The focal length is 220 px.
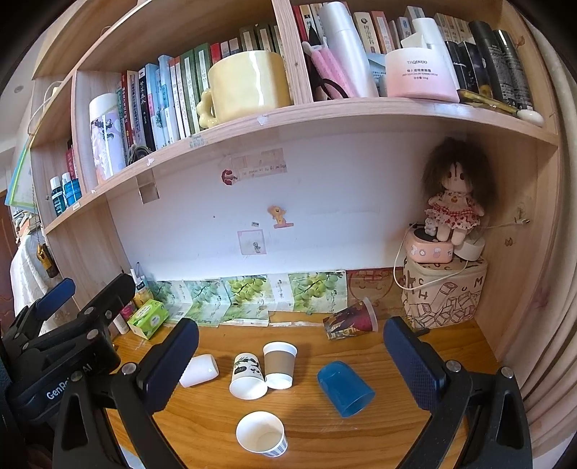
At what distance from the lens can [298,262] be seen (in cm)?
59.0

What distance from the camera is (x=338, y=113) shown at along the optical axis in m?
0.17

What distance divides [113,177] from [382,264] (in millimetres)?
606

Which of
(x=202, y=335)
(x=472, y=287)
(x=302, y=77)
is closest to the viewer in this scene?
(x=302, y=77)

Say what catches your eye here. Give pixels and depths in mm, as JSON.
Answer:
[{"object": "inverted brown-sleeved cup", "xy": [279, 364], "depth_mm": 394}, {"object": "paper cup", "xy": [261, 436], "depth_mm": 293}, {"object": "panda-print cup", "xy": [247, 377], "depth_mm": 359}, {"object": "blue cup", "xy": [344, 389], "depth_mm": 322}, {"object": "wooden counter", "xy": [452, 352], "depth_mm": 365}, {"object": "white cup", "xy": [199, 369], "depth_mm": 410}]

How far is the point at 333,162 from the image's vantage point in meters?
0.46

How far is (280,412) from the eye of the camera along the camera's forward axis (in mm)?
344

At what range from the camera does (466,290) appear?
0.38 metres

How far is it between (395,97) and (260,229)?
0.46 meters

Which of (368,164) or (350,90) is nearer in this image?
(350,90)

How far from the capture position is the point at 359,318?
1.501ft

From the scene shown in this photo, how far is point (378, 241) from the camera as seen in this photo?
0.53 m

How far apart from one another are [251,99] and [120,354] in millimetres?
769

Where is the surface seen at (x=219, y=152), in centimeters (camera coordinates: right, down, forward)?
(-17.8, -25.1, 48.8)

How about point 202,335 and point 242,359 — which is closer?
point 242,359

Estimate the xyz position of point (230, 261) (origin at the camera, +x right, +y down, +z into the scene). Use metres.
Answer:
(-0.177, 0.022, 0.626)

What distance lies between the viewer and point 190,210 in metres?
0.57

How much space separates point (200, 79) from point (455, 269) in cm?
62.1
